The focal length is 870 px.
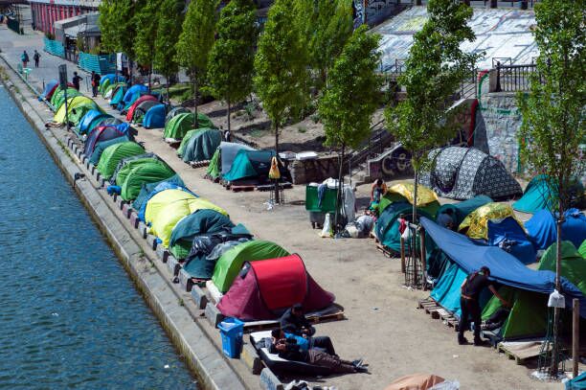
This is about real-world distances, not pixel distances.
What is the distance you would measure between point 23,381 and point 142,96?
3271cm

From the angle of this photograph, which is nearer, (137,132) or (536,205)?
(536,205)

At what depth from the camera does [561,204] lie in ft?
51.7

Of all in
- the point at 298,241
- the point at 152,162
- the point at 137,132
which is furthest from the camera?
the point at 137,132

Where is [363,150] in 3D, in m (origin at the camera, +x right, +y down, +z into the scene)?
(2.74, -1.72, 33.91)

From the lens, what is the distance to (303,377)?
51.5ft

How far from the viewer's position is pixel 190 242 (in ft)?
74.3

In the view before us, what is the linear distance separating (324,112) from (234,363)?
11.3 meters

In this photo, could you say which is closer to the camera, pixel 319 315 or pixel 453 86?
pixel 319 315

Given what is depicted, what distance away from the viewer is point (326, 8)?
1714 inches

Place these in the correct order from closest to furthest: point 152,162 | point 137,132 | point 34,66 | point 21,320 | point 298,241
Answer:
point 21,320 < point 298,241 < point 152,162 < point 137,132 < point 34,66

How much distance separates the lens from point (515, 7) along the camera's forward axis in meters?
47.2

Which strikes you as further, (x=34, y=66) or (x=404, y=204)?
(x=34, y=66)

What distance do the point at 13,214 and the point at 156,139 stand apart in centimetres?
1268

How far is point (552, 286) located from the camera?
656 inches

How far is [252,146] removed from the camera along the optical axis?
1502 inches

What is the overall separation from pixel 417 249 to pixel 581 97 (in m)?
7.40

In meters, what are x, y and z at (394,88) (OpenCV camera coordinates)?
(3.91, -4.08, 33.38)

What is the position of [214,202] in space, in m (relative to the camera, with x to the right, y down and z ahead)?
(-2.67, 0.26, 29.73)

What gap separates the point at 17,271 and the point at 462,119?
17212mm

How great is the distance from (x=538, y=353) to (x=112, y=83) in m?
46.9

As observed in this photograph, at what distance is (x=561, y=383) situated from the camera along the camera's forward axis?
15109mm

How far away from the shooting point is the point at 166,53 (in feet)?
160
